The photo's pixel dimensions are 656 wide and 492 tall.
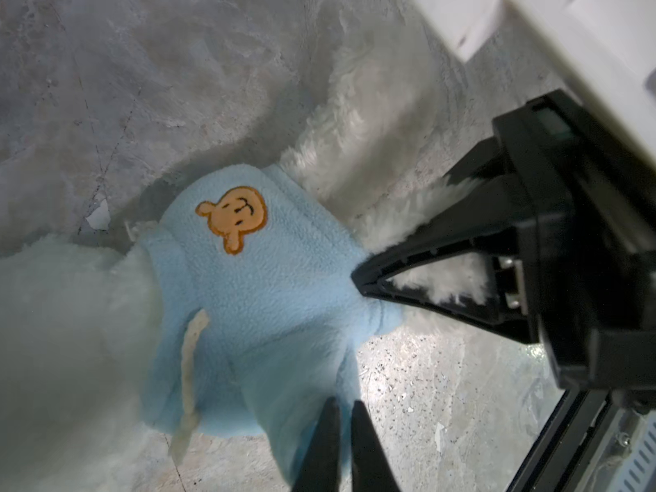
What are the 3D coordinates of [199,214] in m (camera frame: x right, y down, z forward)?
(-0.066, -0.015, 0.148)

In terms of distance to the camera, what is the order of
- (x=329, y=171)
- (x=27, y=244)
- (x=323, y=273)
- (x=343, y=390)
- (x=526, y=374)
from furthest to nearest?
(x=526, y=374) → (x=27, y=244) → (x=329, y=171) → (x=323, y=273) → (x=343, y=390)

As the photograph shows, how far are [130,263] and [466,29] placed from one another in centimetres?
16.2

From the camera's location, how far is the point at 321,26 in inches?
10.04

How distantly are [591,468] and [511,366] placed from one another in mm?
128

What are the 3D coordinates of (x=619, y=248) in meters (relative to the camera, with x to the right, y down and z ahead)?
(0.070, 0.000, 0.062)

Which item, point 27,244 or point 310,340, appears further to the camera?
point 27,244

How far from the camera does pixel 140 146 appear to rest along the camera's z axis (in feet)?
0.722

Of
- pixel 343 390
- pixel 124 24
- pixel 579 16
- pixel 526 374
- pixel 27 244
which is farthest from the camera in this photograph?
pixel 526 374

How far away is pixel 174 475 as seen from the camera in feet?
0.658

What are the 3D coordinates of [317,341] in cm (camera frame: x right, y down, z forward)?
(-0.4, 3.8, 11.6)

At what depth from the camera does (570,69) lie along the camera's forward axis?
2.44 inches

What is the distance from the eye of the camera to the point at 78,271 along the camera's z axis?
147 millimetres

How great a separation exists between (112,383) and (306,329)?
9.7cm

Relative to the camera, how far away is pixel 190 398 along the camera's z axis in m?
0.124

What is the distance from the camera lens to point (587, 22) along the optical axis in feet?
0.191

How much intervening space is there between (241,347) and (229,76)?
21.2 centimetres

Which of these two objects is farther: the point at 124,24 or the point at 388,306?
the point at 124,24

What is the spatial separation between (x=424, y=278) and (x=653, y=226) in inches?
2.84

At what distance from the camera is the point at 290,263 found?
0.131 metres

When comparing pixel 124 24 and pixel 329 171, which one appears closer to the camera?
pixel 329 171

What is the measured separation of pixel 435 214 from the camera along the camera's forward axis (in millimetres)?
107

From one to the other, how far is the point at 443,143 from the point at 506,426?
25.8 centimetres
